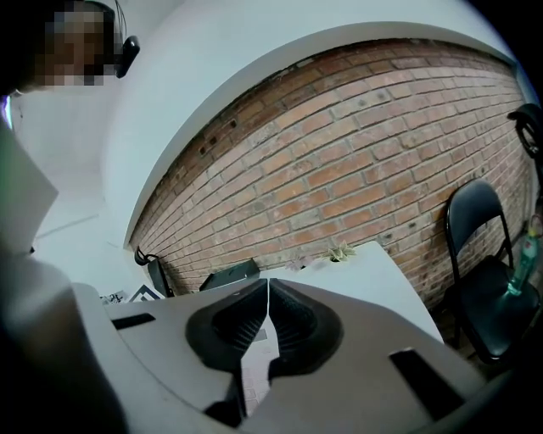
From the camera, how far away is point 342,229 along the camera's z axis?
427 mm

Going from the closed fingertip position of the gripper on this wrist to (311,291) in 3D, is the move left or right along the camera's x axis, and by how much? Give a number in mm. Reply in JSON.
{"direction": "right", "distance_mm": 37}

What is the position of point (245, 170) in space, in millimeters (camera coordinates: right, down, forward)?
(-103, -173, 491)

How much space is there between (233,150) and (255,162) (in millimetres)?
114

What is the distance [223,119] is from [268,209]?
43.2 cm

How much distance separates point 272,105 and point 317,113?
16.5cm

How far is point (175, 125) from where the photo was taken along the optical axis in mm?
365

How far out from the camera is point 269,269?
55.7cm

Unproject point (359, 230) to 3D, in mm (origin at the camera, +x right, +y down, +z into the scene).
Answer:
(316, 60, 408)

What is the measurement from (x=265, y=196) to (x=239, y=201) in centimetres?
12.1

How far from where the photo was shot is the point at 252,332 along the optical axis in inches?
3.08

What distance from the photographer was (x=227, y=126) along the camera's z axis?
46.0cm

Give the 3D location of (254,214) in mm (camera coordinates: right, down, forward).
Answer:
(-71, 3, 526)

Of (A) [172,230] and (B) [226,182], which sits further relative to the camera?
(A) [172,230]

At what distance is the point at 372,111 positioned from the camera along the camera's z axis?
29.2cm

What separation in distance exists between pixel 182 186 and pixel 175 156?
16.9cm

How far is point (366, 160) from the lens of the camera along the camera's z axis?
34.6 cm

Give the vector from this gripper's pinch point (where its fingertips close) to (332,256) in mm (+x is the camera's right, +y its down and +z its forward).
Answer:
(182, 68, 233)

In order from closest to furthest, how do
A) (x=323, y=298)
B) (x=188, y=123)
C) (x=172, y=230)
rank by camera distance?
(x=323, y=298) < (x=188, y=123) < (x=172, y=230)

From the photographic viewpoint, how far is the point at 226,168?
20.15 inches

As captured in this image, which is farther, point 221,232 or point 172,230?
point 172,230

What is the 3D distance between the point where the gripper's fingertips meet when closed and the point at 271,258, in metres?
0.470

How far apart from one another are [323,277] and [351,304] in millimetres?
346

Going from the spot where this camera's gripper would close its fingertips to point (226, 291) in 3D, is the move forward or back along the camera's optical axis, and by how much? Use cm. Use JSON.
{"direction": "back", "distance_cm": 2.4}

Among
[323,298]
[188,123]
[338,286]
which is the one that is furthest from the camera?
[188,123]

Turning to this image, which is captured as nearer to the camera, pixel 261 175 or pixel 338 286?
pixel 338 286

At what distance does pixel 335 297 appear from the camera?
72mm
